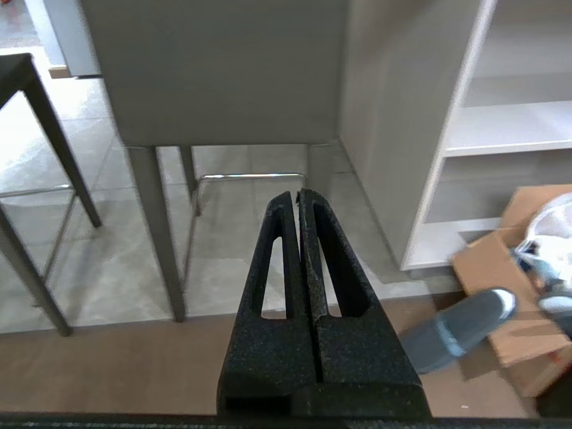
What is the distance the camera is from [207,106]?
570 millimetres

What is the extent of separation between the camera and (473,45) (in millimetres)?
597

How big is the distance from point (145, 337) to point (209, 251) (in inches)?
12.20

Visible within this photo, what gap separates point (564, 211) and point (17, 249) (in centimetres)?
110.7

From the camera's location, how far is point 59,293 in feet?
3.296

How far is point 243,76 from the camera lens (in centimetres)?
53.9

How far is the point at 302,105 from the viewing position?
570 millimetres

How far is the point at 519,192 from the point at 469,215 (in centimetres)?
25.8

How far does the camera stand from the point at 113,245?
3.740 feet

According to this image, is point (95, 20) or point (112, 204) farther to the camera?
point (112, 204)

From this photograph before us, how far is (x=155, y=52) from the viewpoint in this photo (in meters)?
0.513

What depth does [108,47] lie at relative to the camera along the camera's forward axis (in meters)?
0.507

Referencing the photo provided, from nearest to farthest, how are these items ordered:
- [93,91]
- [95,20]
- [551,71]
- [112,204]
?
[95,20]
[551,71]
[112,204]
[93,91]

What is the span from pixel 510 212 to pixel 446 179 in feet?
1.138

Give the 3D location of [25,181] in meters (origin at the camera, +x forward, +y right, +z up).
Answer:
(1.385, -0.987, 0.125)

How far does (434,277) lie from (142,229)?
2.895ft

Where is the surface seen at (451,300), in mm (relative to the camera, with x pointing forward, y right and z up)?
(1000, 427, -223)

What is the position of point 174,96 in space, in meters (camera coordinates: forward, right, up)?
(0.557, -0.166, 0.176)

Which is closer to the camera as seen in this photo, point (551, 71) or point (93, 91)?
point (551, 71)

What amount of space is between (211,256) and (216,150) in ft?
1.870

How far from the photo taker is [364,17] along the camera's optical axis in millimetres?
1073

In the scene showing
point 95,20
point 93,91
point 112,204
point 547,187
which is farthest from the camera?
point 93,91

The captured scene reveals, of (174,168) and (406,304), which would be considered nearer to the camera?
(406,304)
